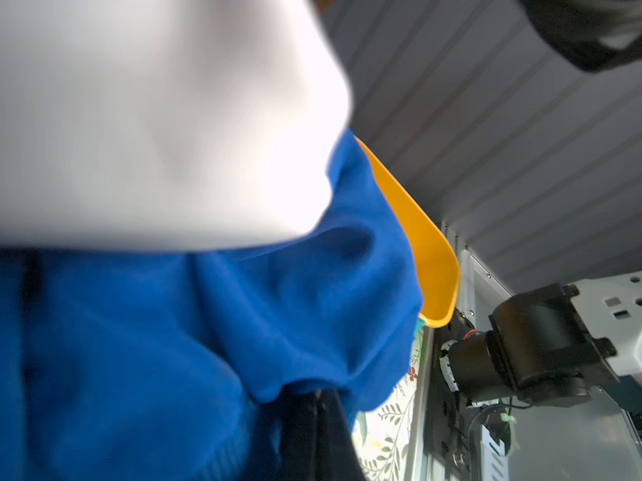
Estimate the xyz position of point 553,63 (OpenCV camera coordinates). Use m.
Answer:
(0.332, -0.236, 0.390)

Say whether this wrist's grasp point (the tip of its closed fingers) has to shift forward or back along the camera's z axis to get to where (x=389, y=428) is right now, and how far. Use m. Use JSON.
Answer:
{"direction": "forward", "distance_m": 0.156}

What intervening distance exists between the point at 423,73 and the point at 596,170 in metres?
0.31

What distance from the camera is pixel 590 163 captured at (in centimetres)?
43.0

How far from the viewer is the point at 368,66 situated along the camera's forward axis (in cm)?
48.3

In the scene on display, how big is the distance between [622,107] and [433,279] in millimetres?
361

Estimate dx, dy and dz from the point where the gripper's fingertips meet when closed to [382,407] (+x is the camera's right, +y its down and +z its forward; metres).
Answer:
(0.060, 0.099, 0.163)

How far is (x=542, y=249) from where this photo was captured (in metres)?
0.52

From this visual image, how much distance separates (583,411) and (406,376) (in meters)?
0.45

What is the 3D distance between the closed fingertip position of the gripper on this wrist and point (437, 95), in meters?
0.51

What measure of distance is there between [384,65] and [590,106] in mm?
308

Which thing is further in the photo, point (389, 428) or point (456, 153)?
point (456, 153)

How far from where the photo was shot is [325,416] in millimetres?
75

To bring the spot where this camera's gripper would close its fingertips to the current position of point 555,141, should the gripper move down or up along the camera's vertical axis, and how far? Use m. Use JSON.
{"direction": "up", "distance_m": 0.197}

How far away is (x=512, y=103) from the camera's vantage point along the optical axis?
1.410 feet

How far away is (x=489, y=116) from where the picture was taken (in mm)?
449

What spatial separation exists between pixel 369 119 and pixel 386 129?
3.8 centimetres

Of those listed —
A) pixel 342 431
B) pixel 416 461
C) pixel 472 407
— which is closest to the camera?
pixel 342 431

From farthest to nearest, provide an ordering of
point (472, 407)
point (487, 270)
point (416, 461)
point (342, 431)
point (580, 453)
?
point (487, 270) → point (580, 453) → point (472, 407) → point (416, 461) → point (342, 431)

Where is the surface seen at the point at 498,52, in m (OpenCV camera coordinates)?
(0.266, -0.263, 0.407)

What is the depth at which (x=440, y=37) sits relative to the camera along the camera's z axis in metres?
0.42

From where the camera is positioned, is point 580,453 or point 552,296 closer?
point 552,296

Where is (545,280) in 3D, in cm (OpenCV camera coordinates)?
(45.2, 7.5, 54.9)

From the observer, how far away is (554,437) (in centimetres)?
39.7

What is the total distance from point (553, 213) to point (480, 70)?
268mm

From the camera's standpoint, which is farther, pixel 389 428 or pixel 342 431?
pixel 389 428

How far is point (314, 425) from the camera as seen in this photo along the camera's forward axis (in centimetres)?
7.2
